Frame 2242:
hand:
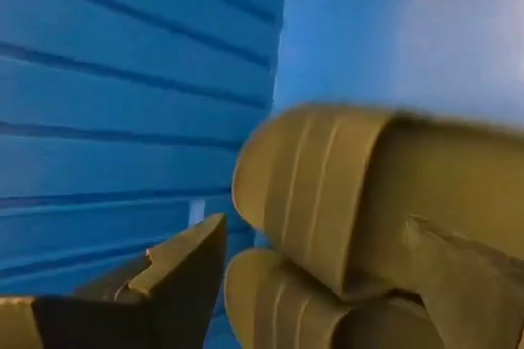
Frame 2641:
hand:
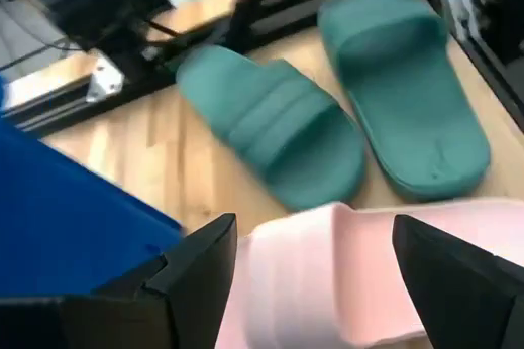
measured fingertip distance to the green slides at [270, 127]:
19.3 centimetres
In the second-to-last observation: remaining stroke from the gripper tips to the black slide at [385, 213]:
4.5 centimetres
